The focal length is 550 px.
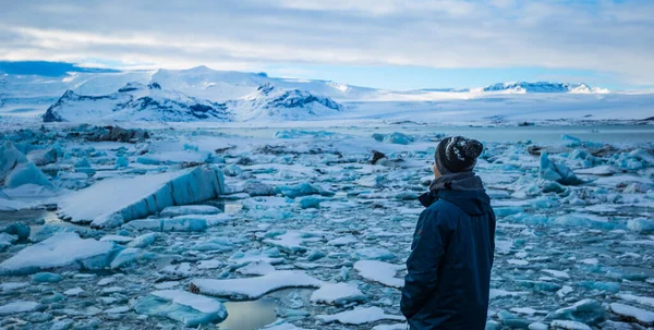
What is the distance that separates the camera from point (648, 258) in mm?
4785

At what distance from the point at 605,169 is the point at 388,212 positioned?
7.16 meters

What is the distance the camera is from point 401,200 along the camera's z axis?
27.4ft

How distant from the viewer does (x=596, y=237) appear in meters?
5.65

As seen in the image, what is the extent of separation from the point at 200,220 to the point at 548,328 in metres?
4.07

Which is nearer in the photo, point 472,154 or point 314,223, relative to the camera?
point 472,154

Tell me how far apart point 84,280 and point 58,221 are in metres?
2.72

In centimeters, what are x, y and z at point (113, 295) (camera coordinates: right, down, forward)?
(-149, 91, 381)

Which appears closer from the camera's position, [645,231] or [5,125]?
[645,231]

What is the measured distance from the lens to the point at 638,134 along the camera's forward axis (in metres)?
33.1

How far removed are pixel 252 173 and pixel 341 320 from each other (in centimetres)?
913

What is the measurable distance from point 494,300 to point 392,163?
10154 millimetres

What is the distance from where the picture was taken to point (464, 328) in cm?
192

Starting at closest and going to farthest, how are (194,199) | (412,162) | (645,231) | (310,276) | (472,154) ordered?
(472,154) → (310,276) → (645,231) → (194,199) → (412,162)

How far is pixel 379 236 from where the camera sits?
5.77m

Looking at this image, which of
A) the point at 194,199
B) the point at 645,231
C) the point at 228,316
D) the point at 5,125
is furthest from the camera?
the point at 5,125

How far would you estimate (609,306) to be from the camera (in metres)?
3.56

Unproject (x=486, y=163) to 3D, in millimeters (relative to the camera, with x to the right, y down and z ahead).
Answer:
(4177, -29, 14281)

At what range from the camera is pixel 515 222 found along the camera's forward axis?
6555mm

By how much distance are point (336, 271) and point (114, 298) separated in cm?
170

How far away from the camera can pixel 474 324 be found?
76.7 inches

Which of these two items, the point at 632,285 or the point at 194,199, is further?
the point at 194,199

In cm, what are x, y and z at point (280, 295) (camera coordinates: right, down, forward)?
(-33, 93, 388)
